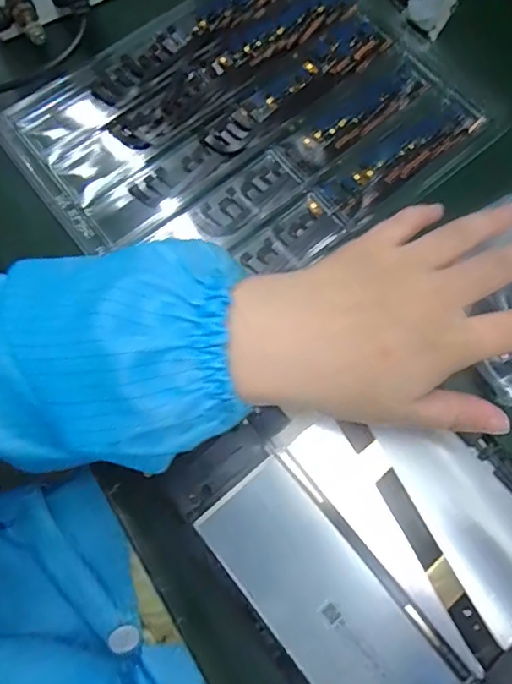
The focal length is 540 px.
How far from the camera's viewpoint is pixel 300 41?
14.68 inches

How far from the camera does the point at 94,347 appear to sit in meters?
0.20

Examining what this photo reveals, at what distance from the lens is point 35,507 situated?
0.47m

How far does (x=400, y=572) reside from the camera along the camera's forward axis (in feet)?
0.91

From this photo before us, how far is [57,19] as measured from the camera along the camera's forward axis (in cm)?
39.3

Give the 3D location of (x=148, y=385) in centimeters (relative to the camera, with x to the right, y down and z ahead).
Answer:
(-3.9, 1.6, 20.2)

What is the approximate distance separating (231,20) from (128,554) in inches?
15.91

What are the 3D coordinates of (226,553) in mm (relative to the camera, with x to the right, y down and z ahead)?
(-15, 104, 280)

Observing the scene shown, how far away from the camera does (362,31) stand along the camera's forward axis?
0.37 m

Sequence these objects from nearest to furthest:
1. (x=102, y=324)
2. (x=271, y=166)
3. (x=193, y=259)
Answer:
(x=102, y=324), (x=193, y=259), (x=271, y=166)

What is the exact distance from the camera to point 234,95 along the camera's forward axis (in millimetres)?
361

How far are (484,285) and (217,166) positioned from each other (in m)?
0.19

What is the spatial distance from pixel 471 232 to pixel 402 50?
0.20 meters

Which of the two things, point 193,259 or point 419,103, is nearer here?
point 193,259

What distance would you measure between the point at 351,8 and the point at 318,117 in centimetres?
9.8

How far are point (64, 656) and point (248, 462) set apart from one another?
173mm

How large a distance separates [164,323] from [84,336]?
0.03 metres

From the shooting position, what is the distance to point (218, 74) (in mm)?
367

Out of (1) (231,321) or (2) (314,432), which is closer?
(1) (231,321)

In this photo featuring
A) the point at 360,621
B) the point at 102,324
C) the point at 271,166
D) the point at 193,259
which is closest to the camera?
the point at 102,324

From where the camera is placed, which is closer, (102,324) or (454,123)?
(102,324)

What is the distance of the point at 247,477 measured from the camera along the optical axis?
0.940 ft

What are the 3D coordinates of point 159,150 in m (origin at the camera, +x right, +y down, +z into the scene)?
(-0.065, -0.128, 0.355)
